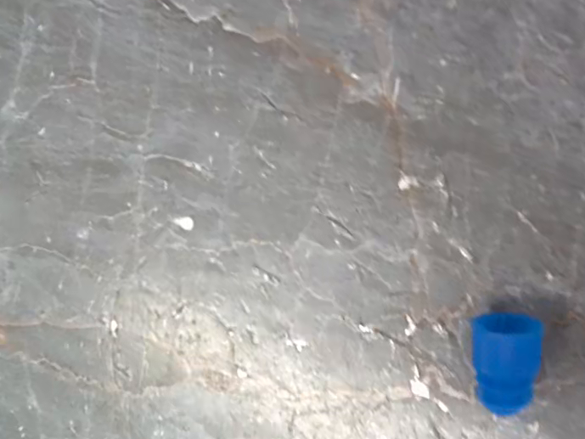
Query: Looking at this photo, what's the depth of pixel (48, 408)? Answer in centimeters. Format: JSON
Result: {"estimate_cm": 17.8}
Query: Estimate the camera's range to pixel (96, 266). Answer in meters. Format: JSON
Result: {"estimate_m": 0.168}
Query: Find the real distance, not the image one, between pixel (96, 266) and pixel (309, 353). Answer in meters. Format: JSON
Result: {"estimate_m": 0.061}
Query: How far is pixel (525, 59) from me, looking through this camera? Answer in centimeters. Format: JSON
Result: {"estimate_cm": 12.6}
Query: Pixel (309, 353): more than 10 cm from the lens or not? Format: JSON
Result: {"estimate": true}
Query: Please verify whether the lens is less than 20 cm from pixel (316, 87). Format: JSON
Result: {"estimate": true}
